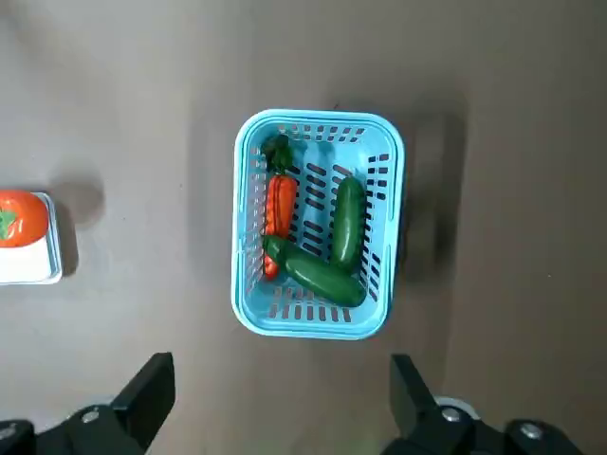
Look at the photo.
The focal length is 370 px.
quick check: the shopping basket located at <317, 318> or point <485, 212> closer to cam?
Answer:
The shopping basket located at <317, 318>
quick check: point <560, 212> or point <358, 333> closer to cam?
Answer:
Point <358, 333>
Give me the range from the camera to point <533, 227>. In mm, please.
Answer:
590mm
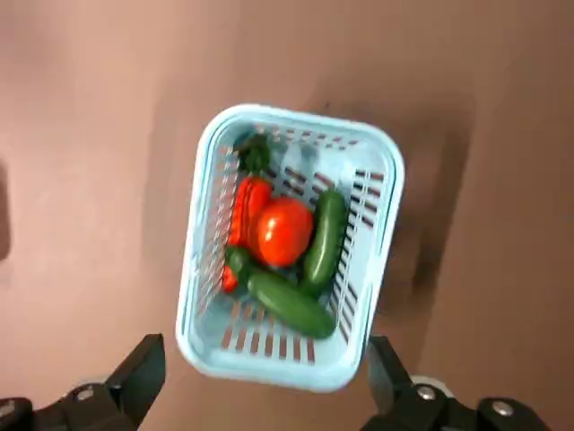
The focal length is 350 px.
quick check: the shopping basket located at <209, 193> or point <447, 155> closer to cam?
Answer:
The shopping basket located at <209, 193>
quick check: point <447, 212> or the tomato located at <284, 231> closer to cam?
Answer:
The tomato located at <284, 231>
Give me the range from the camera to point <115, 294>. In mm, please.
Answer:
511mm
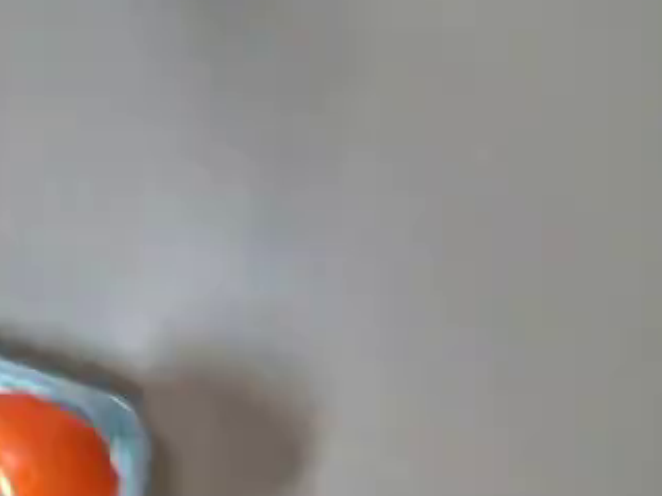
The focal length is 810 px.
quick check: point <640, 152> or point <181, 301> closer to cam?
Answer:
Point <640, 152>
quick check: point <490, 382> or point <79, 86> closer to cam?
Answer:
Point <490, 382>
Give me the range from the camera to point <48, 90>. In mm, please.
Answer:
409mm
